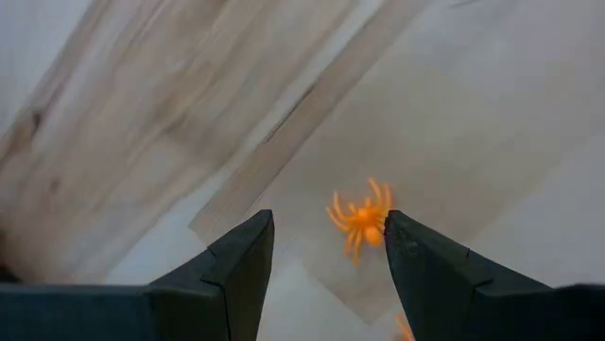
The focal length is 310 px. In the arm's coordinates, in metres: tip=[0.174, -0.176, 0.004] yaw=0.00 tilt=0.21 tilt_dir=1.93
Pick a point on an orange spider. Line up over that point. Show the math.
Orange spider: at (360, 221)
Spot straight below the gripper: (332, 213)
Offset right in the picture ≈ 0.012 m
Offset up in the picture ≈ -0.003 m
Picture right, in the arm's axes = (cos(yaw), sin(yaw)) = (cos(0.00), sin(0.00)) = (1.000, 0.000)
Picture up, in the arm's axes = (-sin(yaw), cos(yaw)) = (0.000, 1.000)
Move = offset right × picture right + offset up × picture up = 0.012 × (1.000, 0.000) + (-0.003) × (0.000, 1.000) = (0.012, -0.003) m
Target = tip + move = (0.174, -0.176) + (0.012, -0.003) = (0.186, -0.179) m
Distance to move = √(0.012² + (-0.003)²) = 0.012 m
Lined up before moving (within 0.02 m)? 0.012 < 0.02, so yes
